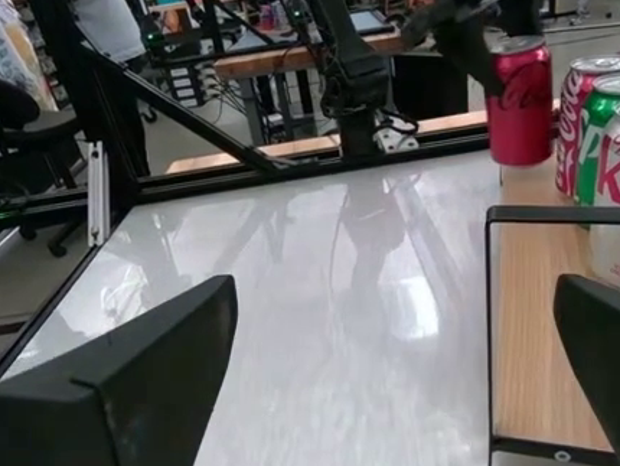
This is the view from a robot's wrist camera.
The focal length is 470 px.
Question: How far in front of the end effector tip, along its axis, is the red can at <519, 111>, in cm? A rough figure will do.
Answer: Around 37 centimetres

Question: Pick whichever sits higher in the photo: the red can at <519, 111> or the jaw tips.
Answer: The red can at <519, 111>

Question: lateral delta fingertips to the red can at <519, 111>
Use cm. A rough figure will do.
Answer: Right by 15 centimetres

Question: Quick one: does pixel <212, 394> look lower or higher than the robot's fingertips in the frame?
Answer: Lower

